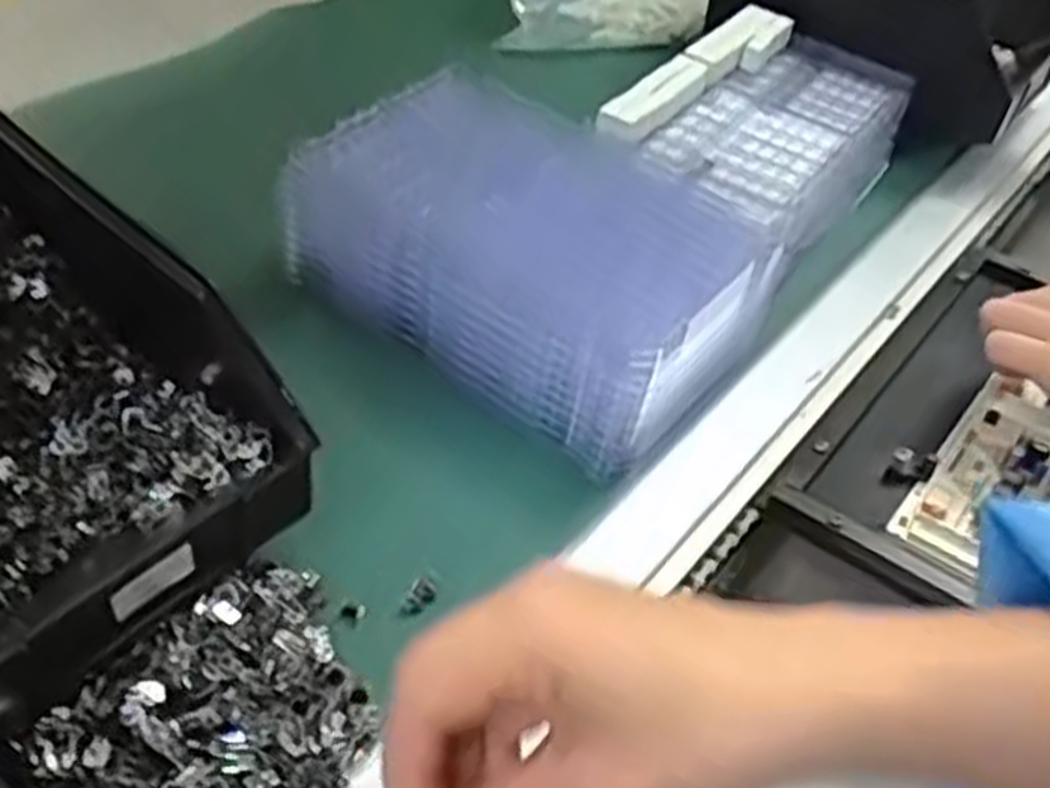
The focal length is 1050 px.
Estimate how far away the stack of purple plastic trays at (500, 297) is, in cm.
52.0
